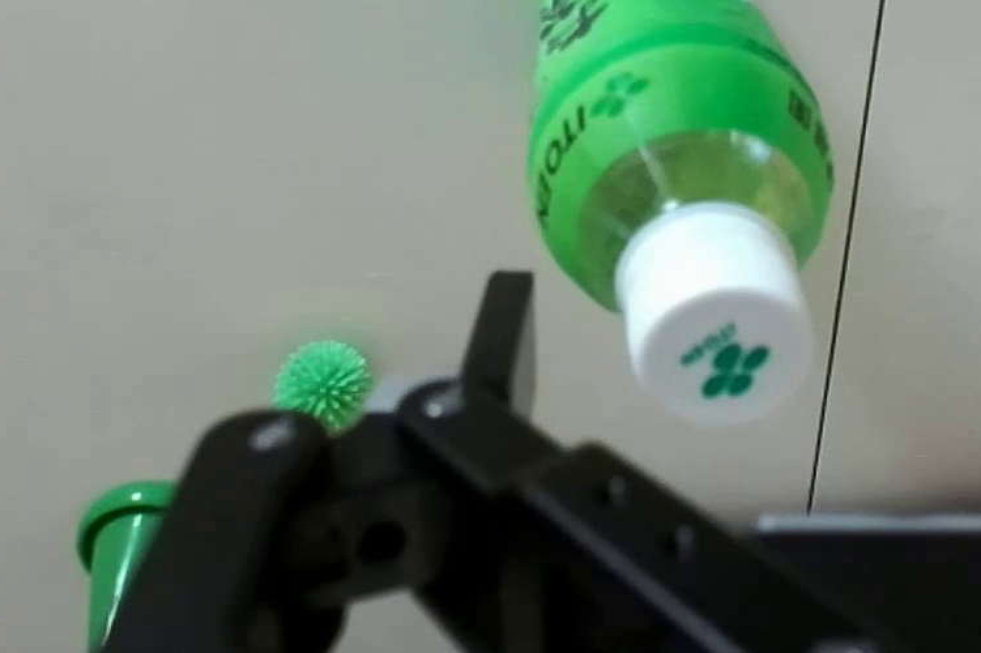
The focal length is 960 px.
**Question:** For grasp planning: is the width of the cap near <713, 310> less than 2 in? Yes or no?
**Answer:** yes

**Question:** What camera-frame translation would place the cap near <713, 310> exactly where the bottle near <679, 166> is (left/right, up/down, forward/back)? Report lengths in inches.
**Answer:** left 0.1 in, up 0.9 in, forward 1.0 in

